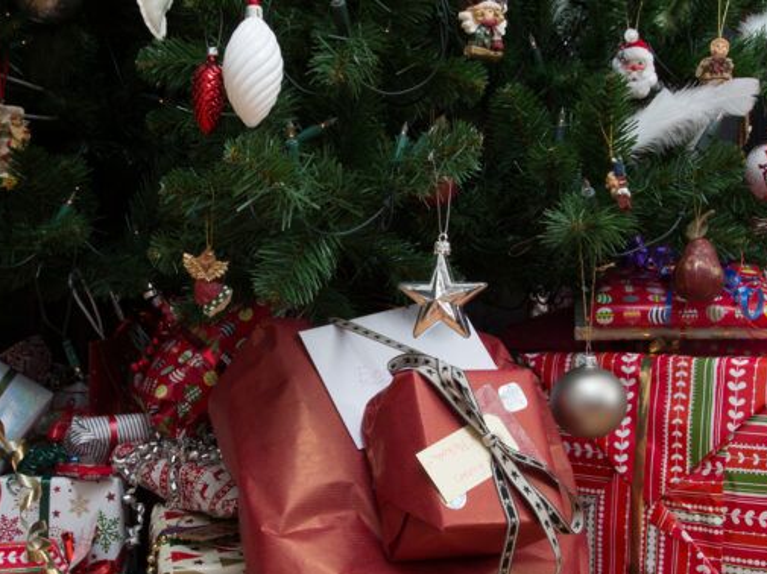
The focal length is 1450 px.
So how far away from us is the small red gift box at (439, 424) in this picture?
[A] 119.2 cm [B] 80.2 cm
[A]
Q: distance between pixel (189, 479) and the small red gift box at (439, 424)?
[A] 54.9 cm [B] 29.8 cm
[B]
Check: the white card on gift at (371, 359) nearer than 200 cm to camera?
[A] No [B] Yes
[B]
